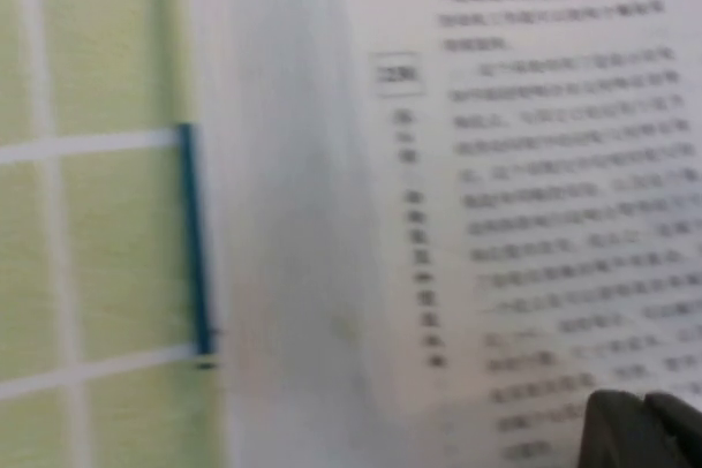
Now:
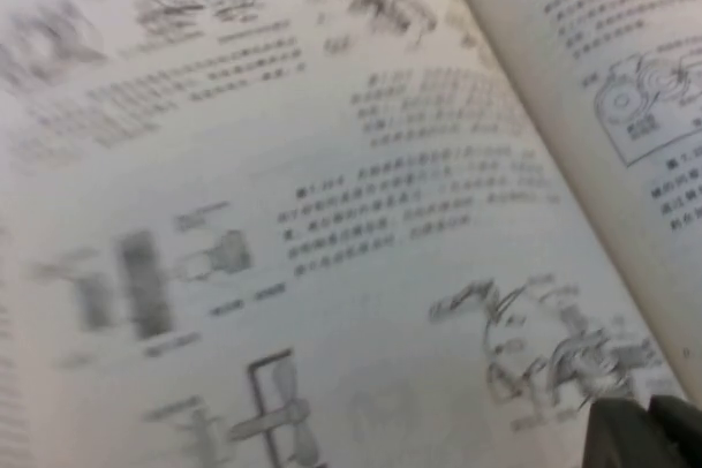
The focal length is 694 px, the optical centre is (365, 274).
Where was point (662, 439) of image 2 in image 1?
on the gripper
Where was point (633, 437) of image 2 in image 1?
on the gripper
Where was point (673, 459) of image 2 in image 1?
on the gripper
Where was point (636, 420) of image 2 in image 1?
on the gripper
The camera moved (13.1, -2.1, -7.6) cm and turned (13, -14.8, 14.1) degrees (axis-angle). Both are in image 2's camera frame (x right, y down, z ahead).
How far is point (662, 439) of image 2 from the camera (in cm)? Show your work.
Same point in image 1: it moves with the camera, so can't triangulate
Estimated depth ≈ 9.4 cm
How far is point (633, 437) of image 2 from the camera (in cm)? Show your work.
Same point in image 1: it moves with the camera, so can't triangulate
Estimated depth ≈ 9.5 cm
